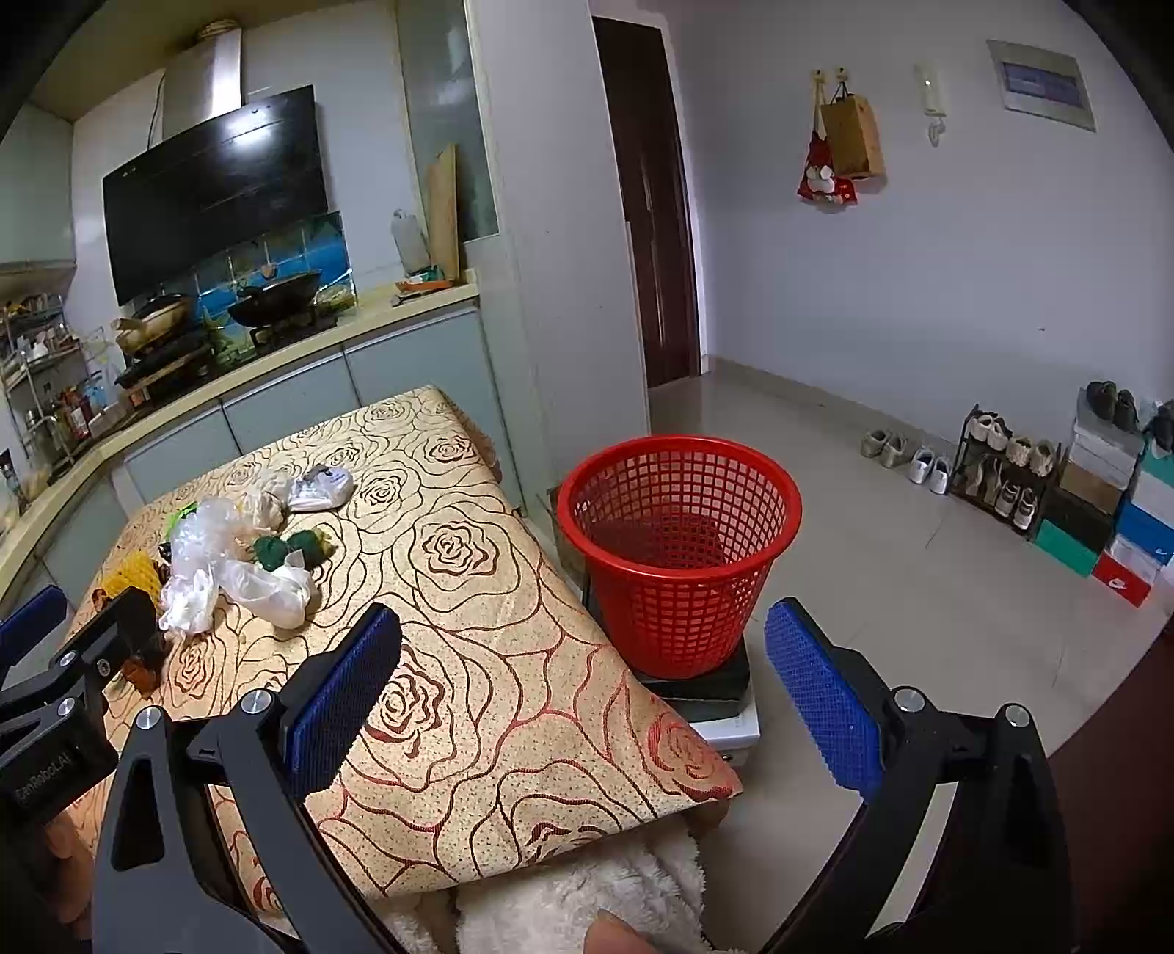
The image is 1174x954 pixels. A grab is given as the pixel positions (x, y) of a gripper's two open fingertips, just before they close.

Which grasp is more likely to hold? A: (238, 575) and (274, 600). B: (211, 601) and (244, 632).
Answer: A

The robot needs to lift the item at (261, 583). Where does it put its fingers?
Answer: [[233, 621], [282, 547]]

